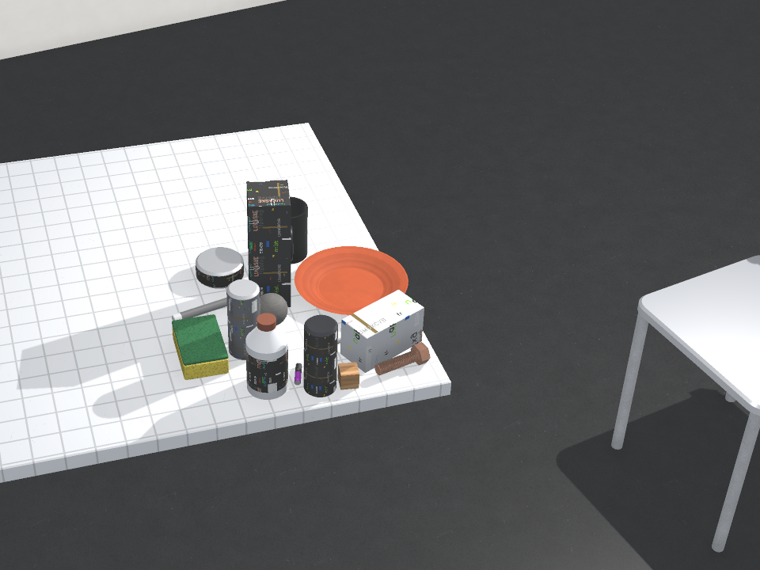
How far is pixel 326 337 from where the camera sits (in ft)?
6.712

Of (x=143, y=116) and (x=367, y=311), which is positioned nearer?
(x=367, y=311)

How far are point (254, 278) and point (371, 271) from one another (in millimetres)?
239

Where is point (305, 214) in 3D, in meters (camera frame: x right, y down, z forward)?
(-0.133, -0.125, 2.360)

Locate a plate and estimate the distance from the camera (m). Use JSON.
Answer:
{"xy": [348, 279], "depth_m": 2.370}

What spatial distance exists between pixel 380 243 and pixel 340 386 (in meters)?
1.878

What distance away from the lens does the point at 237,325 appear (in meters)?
2.141

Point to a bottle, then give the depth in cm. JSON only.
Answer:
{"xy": [267, 359], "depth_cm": 206.4}

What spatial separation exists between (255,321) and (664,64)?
3239mm

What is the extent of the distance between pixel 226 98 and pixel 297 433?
1.702m

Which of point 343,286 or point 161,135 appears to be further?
point 161,135

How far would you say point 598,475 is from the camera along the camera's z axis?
10.704 ft

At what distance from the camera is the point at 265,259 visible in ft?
7.333

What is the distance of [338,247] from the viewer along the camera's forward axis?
241.4 centimetres

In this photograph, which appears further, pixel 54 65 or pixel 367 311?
pixel 54 65

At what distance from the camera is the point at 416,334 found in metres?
2.224

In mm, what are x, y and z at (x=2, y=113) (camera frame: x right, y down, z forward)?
(-1283, -583, 4509)

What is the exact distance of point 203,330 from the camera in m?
2.187

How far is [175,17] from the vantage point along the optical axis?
5.078m
